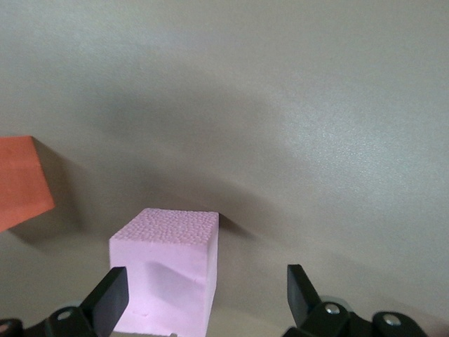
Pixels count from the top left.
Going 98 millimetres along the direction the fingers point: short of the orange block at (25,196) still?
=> no
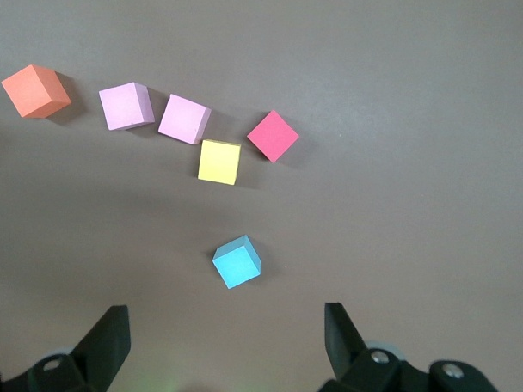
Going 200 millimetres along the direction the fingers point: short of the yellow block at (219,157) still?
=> yes
